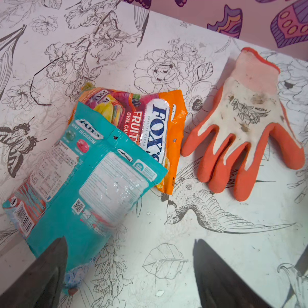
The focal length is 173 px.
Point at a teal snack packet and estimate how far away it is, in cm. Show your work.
Location: (84, 181)
Endpoints: (37, 163), (116, 227)
Span in the image = √((116 - 37)² + (227 - 163)²) = 102 px
Actual span ≈ 11.8 cm
Distance = focal length × actual span / span in the image = 173 × 11.8 / 102 = 20.0 cm
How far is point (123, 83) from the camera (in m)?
0.296
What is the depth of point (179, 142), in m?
0.229
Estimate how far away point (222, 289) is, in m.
0.066
